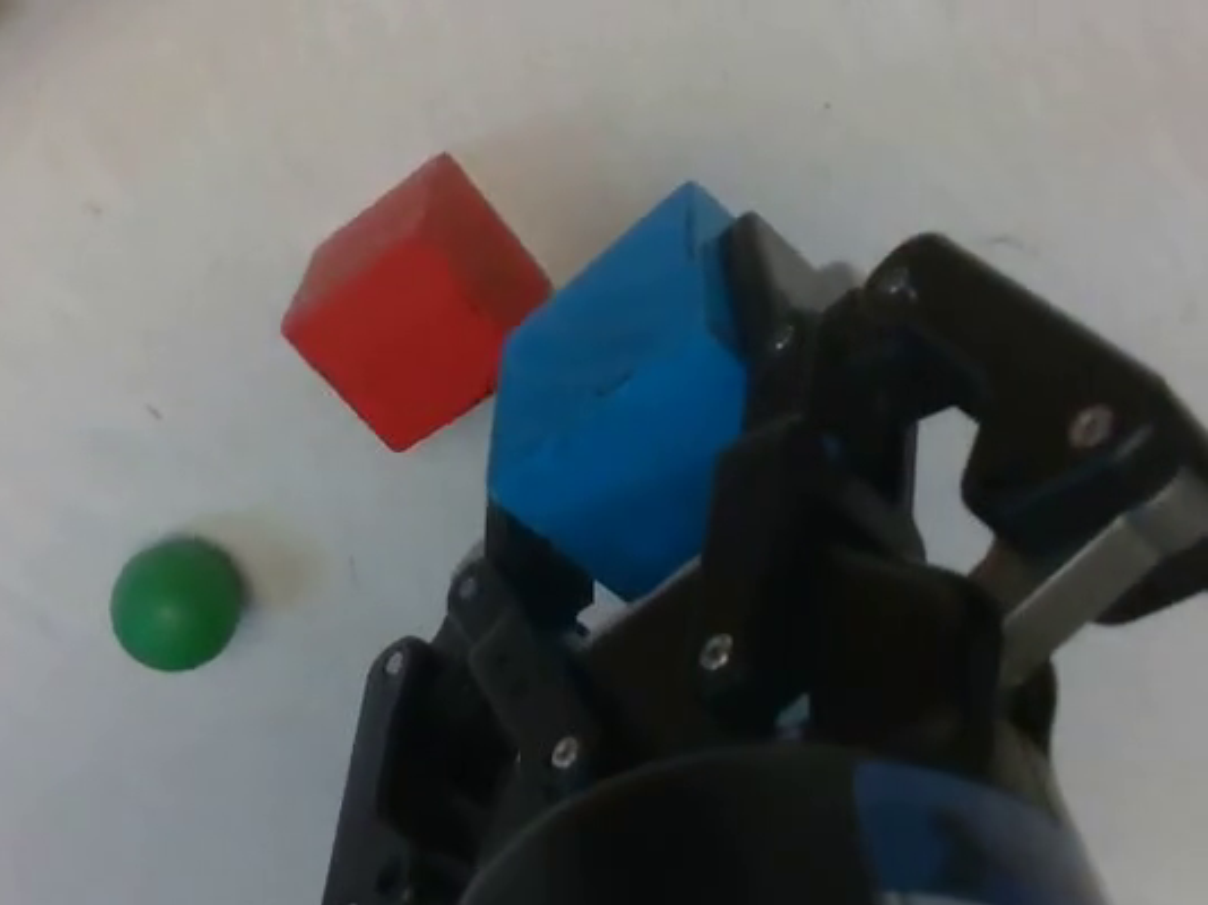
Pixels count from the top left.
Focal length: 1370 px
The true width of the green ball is 0.04 meters.
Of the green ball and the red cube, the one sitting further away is the green ball.
